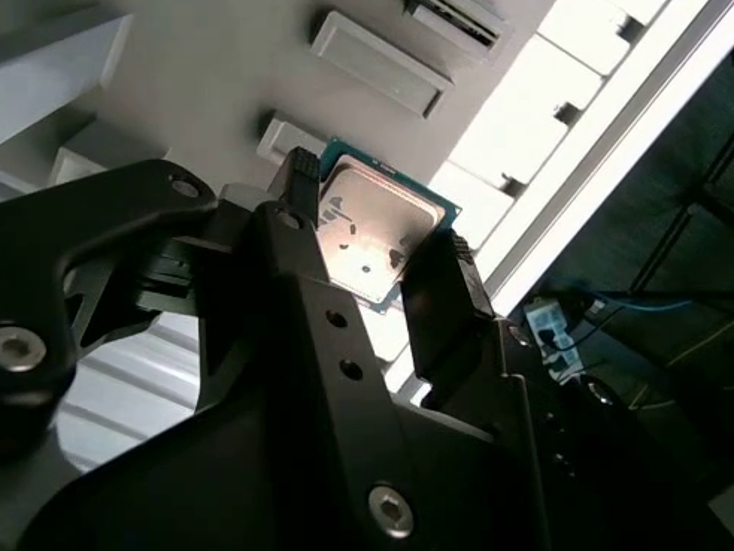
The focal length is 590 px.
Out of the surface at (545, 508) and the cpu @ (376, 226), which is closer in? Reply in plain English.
Between the cpu @ (376, 226) and the surface at (545, 508), the nearer to the camera turns out to be the surface at (545, 508).
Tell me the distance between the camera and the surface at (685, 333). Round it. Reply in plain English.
The range from the camera to the surface at (685, 333) is 53 in.
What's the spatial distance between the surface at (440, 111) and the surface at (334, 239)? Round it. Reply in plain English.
The direct distance between the surface at (440, 111) and the surface at (334, 239) works out to 5 in.
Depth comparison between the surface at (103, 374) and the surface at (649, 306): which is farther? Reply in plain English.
In this photo, of the surface at (103, 374) and the surface at (649, 306), the more distant one is the surface at (649, 306).
